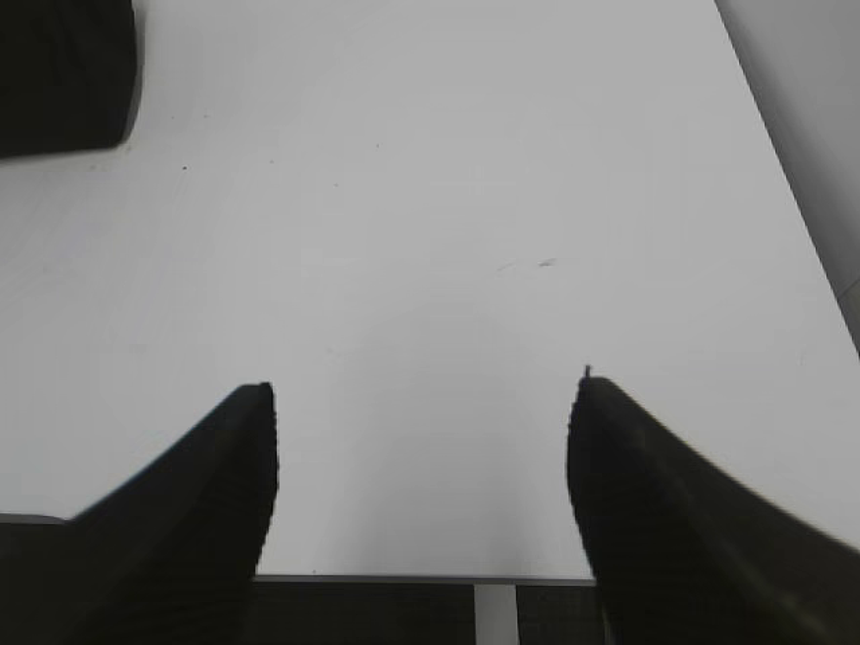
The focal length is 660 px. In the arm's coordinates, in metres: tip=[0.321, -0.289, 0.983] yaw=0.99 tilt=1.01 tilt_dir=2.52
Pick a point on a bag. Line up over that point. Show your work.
Bag: pixel (67, 74)
Going straight down, the gripper lands at: (394, 608)
Gap right in the image ≈ -0.187 m
Gap up in the image ≈ 0.269 m
Image right, in the arm's axes = (cos(yaw), sin(yaw)) = (cos(0.99), sin(0.99)) = (0.549, 0.836)
Image up, in the arm's axes = (-sin(yaw), cos(yaw)) = (-0.836, 0.549)
Move = gap right × image right + gap up × image up = -0.187 × (0.549, 0.836) + 0.269 × (-0.836, 0.549) = (-0.328, -0.009) m
Target = tip + move = (0.321, -0.289) + (-0.328, -0.009) = (-0.007, -0.298) m
Distance to move = √((-0.328)² + (-0.009)²) = 0.328 m
Lined up to begin with (within 0.02 m)? 0.328 ≥ 0.02, so no
